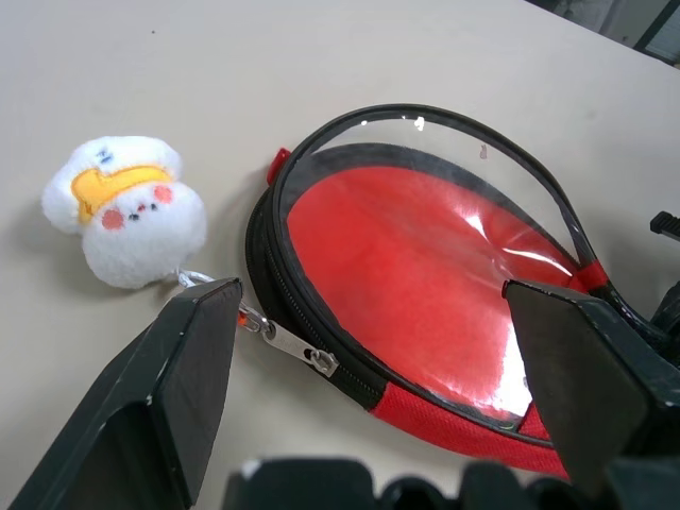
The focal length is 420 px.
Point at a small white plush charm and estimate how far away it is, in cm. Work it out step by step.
Position in the image: (119, 193)
Endpoints: (80, 147), (179, 265)
Apparent span = √((179 − 80)² + (265 − 147)²) = 154 px
True span ≈ 6.1 cm
Depth = focal length × true span ÷ apparent span = 420 × 6.1 ÷ 154 = 16.6 cm
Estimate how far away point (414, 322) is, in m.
0.175
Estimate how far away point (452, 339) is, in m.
0.175
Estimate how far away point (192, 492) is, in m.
0.068
